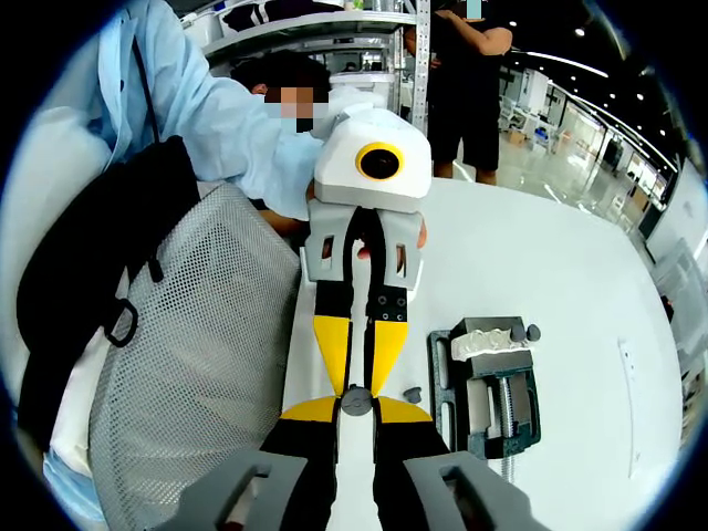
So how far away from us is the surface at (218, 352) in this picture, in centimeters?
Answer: Somewhere near 21.2 centimeters.
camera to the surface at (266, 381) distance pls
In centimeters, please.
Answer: It's roughly 24.5 centimeters from the lens.
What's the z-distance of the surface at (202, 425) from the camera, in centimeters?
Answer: Depth: 17.3 centimeters.
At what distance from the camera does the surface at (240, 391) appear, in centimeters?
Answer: I'd say 22.0 centimeters.
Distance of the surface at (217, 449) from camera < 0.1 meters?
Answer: nope
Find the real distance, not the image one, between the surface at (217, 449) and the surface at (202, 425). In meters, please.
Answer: I get 0.036 meters.
